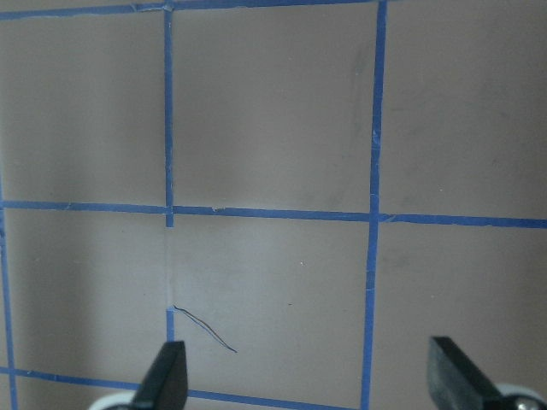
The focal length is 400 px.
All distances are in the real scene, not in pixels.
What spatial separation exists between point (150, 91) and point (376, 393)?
451mm

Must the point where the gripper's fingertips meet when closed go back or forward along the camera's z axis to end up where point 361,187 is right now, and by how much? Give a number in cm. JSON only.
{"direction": "forward", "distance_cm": 28.9}

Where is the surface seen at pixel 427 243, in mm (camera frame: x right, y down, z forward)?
(170, 43, 443)

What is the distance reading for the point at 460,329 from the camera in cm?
44.8

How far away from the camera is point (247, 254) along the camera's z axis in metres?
0.481

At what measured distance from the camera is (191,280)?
49.7 centimetres

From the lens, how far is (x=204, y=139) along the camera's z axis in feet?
1.554

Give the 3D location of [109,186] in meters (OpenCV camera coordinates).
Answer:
(-0.209, -0.023, 0.502)

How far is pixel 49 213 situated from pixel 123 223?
0.106 meters

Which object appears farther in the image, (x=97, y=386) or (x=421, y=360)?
(x=97, y=386)

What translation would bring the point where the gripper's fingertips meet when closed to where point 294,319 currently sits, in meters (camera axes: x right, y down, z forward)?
(0.011, 0.080, 0.320)

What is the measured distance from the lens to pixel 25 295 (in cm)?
54.2

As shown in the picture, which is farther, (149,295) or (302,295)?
(149,295)

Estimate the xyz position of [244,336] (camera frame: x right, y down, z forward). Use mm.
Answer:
(-39, 163, 493)

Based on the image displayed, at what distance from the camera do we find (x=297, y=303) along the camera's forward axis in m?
0.477

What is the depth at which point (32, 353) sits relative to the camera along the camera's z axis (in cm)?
55.1

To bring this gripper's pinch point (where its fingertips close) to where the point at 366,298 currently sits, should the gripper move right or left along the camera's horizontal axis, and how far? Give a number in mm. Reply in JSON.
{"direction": "right", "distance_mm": 94}

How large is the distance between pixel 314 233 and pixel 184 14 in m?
0.297

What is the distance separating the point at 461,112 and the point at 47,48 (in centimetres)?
49.8

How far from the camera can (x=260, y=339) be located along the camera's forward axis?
0.490 meters

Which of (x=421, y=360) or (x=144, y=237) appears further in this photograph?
(x=144, y=237)

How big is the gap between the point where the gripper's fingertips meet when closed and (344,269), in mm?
311

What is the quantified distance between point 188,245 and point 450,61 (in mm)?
363

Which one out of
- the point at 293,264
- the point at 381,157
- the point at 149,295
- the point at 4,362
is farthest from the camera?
the point at 4,362

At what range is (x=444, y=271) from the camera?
44.4 cm

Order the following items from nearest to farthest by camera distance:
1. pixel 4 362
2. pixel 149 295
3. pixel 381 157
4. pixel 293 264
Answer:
pixel 381 157 → pixel 293 264 → pixel 149 295 → pixel 4 362

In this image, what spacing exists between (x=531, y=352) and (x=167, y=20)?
0.558 metres
